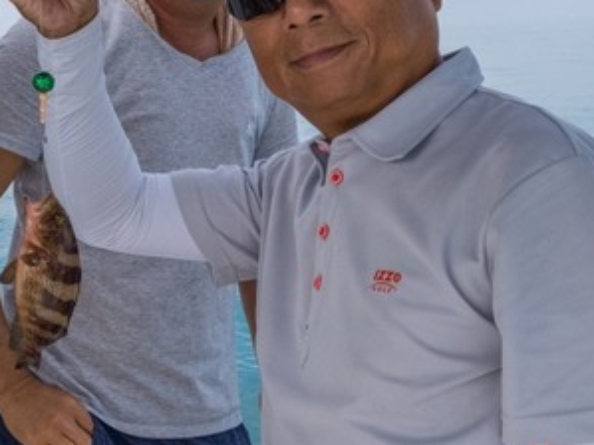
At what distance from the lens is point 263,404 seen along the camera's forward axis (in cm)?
119

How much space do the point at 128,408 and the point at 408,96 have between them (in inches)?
29.0

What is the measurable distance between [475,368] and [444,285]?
0.27 ft

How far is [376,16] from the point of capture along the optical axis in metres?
1.08

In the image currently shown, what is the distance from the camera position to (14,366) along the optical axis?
1557 mm

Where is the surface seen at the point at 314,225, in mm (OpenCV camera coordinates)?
(18, 3, 1150)

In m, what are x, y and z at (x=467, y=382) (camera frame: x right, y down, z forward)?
(0.15, 0.14, 1.01)

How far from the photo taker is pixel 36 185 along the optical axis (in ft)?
5.31

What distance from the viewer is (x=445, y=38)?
1242 millimetres

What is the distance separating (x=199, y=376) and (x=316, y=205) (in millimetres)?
585

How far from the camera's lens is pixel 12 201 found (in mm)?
1775

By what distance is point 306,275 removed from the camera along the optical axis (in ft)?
3.73

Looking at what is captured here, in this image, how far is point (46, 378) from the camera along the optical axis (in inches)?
64.0

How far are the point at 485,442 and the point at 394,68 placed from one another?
363 mm

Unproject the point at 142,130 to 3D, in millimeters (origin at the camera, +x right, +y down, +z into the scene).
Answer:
(-223, -133, 1603)

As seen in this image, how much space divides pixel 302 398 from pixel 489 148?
0.30 metres

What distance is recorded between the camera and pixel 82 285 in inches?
63.1

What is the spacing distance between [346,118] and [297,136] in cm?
72
